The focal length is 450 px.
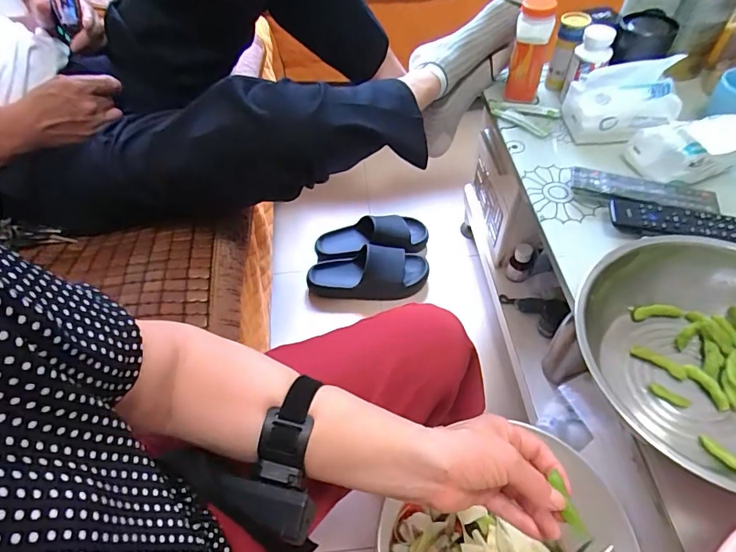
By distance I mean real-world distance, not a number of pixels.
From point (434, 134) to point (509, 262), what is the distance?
29.5 cm

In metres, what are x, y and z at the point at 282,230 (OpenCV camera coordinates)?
(-0.248, -0.134, 1.314)

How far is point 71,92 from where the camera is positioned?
2.008 ft

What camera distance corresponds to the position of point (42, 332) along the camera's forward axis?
21.2 centimetres

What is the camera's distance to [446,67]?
79.5 centimetres

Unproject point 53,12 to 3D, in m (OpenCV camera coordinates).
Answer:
(-0.502, -0.420, 0.721)

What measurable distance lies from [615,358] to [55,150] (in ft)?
2.557

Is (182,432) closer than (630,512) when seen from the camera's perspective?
Yes

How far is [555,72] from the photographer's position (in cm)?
79.3

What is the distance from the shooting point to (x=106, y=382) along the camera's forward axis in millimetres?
262

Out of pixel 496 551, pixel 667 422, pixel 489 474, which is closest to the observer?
pixel 489 474

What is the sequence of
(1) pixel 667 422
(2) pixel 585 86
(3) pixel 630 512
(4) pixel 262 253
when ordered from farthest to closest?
1. (4) pixel 262 253
2. (2) pixel 585 86
3. (3) pixel 630 512
4. (1) pixel 667 422

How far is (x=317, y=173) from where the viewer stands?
538mm

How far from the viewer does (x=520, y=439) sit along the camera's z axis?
0.376 m

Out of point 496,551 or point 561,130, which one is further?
point 561,130

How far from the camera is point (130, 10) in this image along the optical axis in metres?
0.723

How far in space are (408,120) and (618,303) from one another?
0.362 meters

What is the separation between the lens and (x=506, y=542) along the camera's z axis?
2.082 ft

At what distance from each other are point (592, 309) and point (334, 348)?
300 millimetres

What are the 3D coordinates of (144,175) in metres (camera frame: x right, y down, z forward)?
(-0.300, -0.135, 0.607)

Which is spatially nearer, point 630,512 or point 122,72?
point 630,512

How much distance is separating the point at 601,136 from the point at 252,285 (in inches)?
23.94

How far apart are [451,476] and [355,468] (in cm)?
7.0
